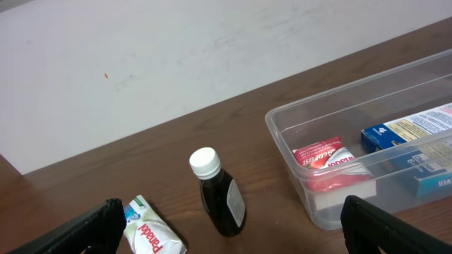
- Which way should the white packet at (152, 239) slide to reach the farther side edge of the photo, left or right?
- right
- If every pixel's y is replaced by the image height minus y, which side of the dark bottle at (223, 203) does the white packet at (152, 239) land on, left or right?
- left
